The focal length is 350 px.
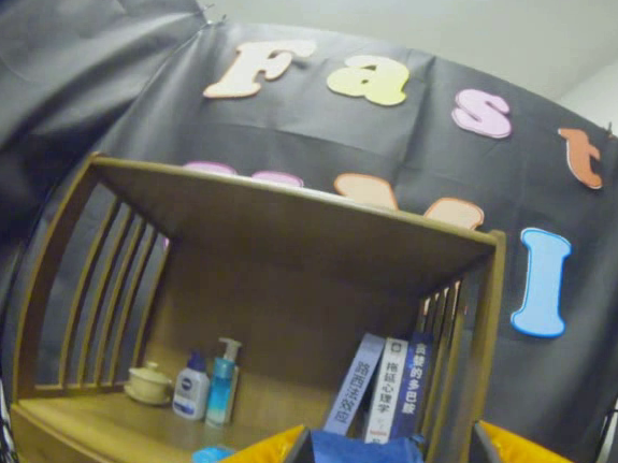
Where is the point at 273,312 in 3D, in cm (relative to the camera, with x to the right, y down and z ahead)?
(-7.6, 18.2, 69.5)

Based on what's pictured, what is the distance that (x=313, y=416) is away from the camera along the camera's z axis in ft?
1.959

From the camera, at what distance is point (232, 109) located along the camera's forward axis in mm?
850

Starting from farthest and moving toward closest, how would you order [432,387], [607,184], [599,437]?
[607,184]
[599,437]
[432,387]

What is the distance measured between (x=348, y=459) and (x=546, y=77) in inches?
89.29

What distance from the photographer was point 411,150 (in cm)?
81.6

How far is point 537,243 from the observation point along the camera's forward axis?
76.1 cm

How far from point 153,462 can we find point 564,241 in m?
1.045

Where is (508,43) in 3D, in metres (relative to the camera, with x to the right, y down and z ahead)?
(0.949, -1.261, 1.441)

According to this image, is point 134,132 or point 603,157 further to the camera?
point 603,157

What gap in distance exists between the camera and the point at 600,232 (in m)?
0.790

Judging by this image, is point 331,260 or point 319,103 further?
point 319,103

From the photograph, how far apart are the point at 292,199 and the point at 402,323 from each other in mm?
411

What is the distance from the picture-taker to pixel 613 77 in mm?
1222

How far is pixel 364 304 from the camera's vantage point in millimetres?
694

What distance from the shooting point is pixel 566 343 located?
2.155 feet

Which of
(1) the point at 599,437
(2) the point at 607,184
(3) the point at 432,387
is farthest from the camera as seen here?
(2) the point at 607,184

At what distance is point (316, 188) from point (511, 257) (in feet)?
1.633

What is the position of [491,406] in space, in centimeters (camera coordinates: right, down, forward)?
(39.5, 44.5, 61.4)

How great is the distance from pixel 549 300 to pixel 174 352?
88.9 centimetres

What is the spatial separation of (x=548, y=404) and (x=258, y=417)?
0.683 meters

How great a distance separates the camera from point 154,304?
697mm
